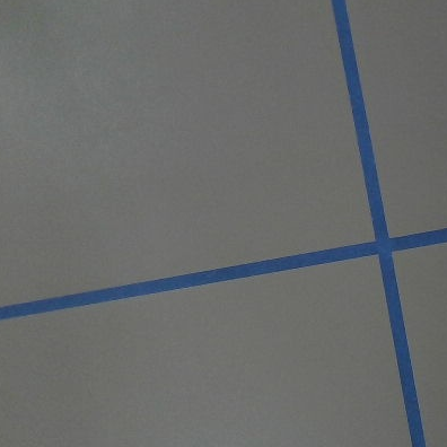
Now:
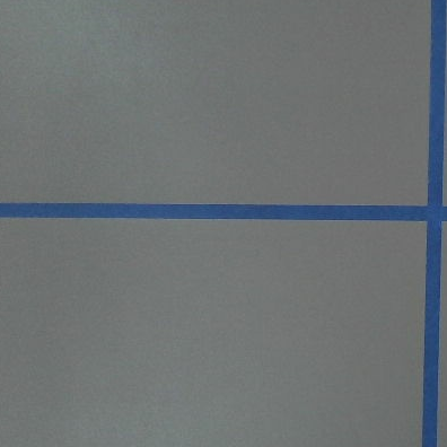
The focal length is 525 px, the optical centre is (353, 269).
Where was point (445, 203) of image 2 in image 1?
[391, 236]
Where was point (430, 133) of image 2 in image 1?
[366, 176]
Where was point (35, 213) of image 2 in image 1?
[37, 311]
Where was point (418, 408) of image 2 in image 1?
[403, 424]
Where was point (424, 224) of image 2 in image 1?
[376, 257]
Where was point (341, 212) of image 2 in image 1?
[301, 261]
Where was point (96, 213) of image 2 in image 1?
[88, 301]
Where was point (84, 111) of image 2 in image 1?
[62, 214]
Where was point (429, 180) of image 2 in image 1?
[373, 217]
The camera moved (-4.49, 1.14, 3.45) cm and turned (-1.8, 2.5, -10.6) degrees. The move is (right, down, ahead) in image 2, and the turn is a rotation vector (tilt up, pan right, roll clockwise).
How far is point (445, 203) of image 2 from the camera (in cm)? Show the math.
In image 1: (391, 236)
Lens distortion: small
Without the rotation = (391, 236) rotated by (1.8, -2.5, 10.6) degrees = (375, 225)
Disparity in x = 375 - 445 = -70 px
Pixels from centre = 375 - 353 = 22 px
Depth = (focal length * move right - pixels from centre * move ahead) / disparity = (525 * (-4.49) - 22 * 3.45) / (-70) = (-2357.25 - 75.9) / (-70) = -2433.15 / (-70) = 34.8 cm
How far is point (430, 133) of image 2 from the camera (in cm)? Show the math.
In image 1: (366, 176)
Lens distortion: small
Without the rotation = (366, 176) rotated by (1.8, -2.5, 10.6) degrees = (362, 161)
Disparity in x = 362 - 430 = -68 px
Pixels from centre = 362 - 353 = 9 px
Depth = (focal length * move right - pixels from centre * move ahead) / disparity = (525 * (-4.49) - 9 * 3.45) / (-68) = (-2357.25 - 31.05) / (-68) = -2388.3 / (-68) = 35.1 cm
